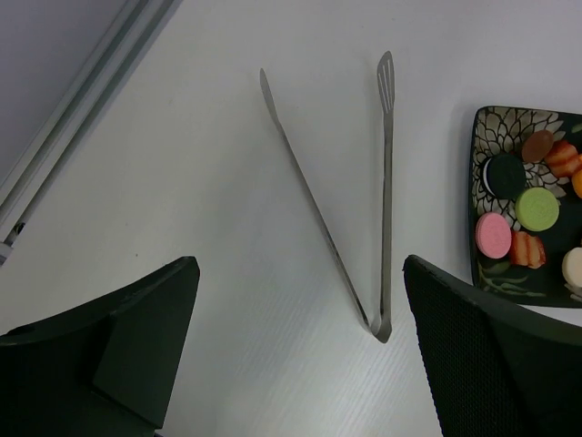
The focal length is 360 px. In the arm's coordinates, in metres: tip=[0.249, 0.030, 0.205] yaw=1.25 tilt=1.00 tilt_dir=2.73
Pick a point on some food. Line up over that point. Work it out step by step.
Food: pixel (526, 250)
Going straight down, the gripper lands at: (272, 263)
Gap right in the picture: about 0.249 m
Gap up in the picture: about 0.013 m
Picture right, in the arm's axes = (cos(yaw), sin(yaw)) = (cos(1.25), sin(1.25)) = (0.315, 0.949)
Picture up, in the arm's axes = (-sin(yaw), cos(yaw)) = (-0.949, 0.315)
Move = gap right * picture right + gap up * picture up = 0.249 * (0.315, 0.949) + 0.013 * (-0.949, 0.315) = (0.066, 0.240) m
New position = tip + move = (0.249, 0.030) + (0.066, 0.240) = (0.315, 0.270) m
Distance to move = sqrt(0.066^2 + 0.240^2) = 0.249 m
Lined up before moving (within 0.02 m)? 0.249 >= 0.02, so no
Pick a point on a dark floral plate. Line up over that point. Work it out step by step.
Dark floral plate: pixel (502, 127)
Going straight down, the gripper lands at: (272, 263)
Gap right in the picture: about 0.226 m
Gap up in the picture: about 0.134 m
Picture right, in the arm's axes = (cos(yaw), sin(yaw)) = (cos(1.25), sin(1.25)) = (0.315, 0.949)
Picture up, in the arm's axes = (-sin(yaw), cos(yaw)) = (-0.949, 0.315)
Move = gap right * picture right + gap up * picture up = 0.226 * (0.315, 0.949) + 0.134 * (-0.949, 0.315) = (-0.056, 0.257) m
New position = tip + move = (0.249, 0.030) + (-0.056, 0.257) = (0.193, 0.287) m
Distance to move = sqrt((-0.056)^2 + 0.257^2) = 0.263 m
Lined up before moving (within 0.02 m)? 0.263 >= 0.02, so no
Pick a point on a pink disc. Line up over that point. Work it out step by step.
Pink disc: pixel (492, 231)
Going straight down, the gripper lands at: (272, 263)
Gap right in the picture: about 0.211 m
Gap up in the picture: about 0.031 m
Picture right, in the arm's axes = (cos(yaw), sin(yaw)) = (cos(1.25), sin(1.25)) = (0.315, 0.949)
Picture up, in the arm's axes = (-sin(yaw), cos(yaw)) = (-0.949, 0.315)
Move = gap right * picture right + gap up * picture up = 0.211 * (0.315, 0.949) + 0.031 * (-0.949, 0.315) = (0.037, 0.210) m
New position = tip + move = (0.249, 0.030) + (0.037, 0.210) = (0.286, 0.240) m
Distance to move = sqrt(0.037^2 + 0.210^2) = 0.213 m
Lined up before moving (within 0.02 m)? 0.213 >= 0.02, so no
